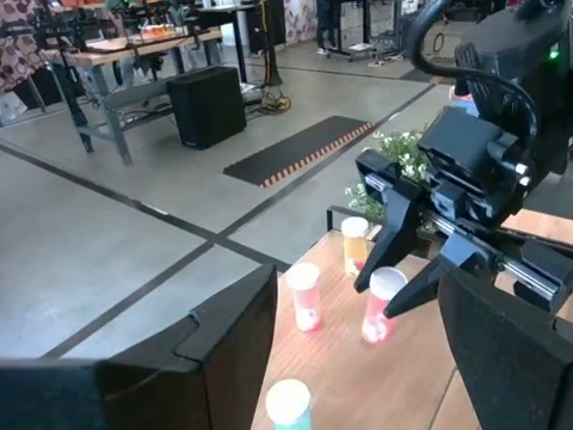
Find: distance between gripper tips and the red-orange bottle seen at (379, 307). (Unit: millimeters)
171 millimeters

